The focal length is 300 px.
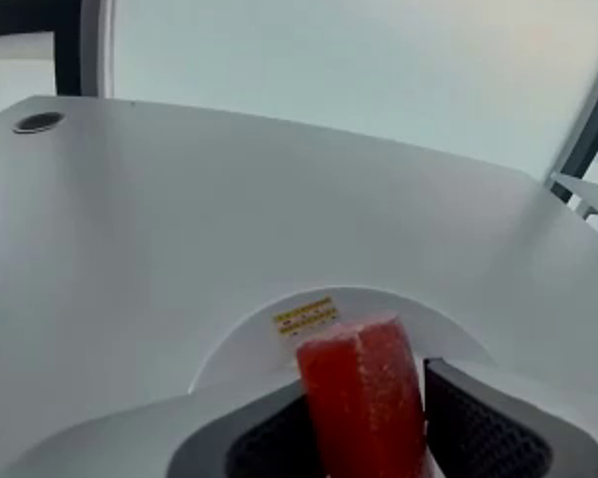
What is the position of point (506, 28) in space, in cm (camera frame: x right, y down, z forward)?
(55.4, -61.3, 58.4)

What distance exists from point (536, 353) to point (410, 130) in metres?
0.778

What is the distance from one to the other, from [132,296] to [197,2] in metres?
0.722

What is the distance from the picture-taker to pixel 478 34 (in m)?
0.606

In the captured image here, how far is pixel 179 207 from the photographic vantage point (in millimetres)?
244

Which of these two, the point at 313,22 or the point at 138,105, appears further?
the point at 313,22

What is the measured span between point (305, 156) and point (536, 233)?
0.997 ft

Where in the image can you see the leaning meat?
[372, 469]

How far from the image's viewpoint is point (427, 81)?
70.5 cm

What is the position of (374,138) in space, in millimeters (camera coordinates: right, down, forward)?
(112, -157, 434)

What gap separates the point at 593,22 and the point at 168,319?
4.296 ft

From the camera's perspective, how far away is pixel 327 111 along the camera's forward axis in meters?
0.765

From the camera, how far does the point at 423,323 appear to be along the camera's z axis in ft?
0.519

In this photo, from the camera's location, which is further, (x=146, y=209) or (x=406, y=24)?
(x=406, y=24)

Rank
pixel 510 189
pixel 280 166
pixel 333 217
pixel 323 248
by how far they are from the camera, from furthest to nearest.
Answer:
1. pixel 510 189
2. pixel 280 166
3. pixel 333 217
4. pixel 323 248

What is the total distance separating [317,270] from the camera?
0.698 feet

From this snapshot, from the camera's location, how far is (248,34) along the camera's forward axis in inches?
25.25

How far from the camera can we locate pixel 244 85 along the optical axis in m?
0.719
